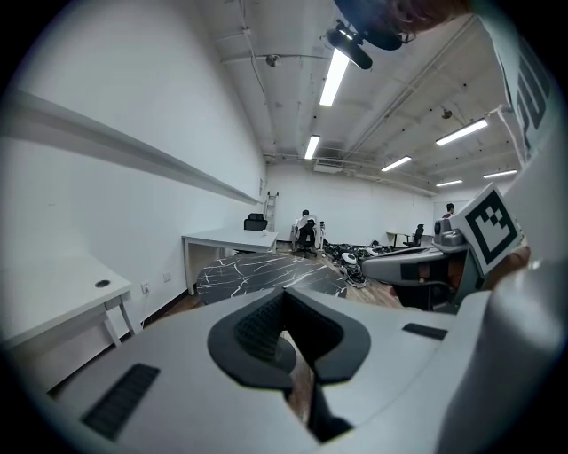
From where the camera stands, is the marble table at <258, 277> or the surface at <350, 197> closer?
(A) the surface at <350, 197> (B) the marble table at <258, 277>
B
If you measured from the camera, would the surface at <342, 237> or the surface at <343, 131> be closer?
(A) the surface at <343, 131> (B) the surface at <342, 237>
A
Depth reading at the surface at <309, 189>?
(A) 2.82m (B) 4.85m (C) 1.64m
B
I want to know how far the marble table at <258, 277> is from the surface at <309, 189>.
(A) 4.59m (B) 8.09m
A
